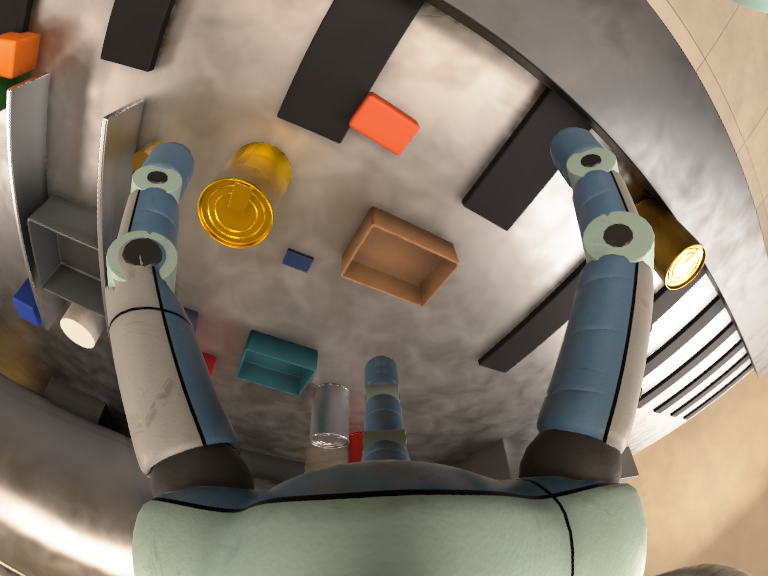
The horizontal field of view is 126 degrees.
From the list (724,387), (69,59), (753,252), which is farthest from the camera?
(724,387)

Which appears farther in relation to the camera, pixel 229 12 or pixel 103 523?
pixel 103 523

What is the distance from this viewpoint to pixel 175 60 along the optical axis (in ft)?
0.709

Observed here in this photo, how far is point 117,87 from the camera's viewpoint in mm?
220

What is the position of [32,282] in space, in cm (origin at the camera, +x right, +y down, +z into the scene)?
(-46.1, -0.7, 29.1)

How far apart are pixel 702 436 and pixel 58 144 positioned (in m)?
4.220

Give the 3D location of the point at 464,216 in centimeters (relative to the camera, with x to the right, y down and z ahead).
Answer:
(8.2, -7.2, 34.2)

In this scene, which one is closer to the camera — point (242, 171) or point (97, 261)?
point (242, 171)

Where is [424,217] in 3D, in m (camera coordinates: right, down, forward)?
(0.040, -0.070, 0.342)

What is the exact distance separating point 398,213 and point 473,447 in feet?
2.190

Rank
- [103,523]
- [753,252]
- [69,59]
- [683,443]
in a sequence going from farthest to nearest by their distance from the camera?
[683,443]
[103,523]
[753,252]
[69,59]

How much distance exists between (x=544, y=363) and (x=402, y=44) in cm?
51.1

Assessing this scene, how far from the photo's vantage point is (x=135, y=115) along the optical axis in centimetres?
23.2

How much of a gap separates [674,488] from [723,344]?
3.114 meters

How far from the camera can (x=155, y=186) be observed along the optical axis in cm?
8.2

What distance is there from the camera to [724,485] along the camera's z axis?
1698 millimetres

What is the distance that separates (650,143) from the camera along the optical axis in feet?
0.772

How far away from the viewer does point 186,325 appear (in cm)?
6.3

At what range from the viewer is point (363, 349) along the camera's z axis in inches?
18.94

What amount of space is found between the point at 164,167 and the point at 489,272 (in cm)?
36.1

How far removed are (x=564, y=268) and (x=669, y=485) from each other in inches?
147.49

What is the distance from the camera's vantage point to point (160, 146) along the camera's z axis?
96 mm
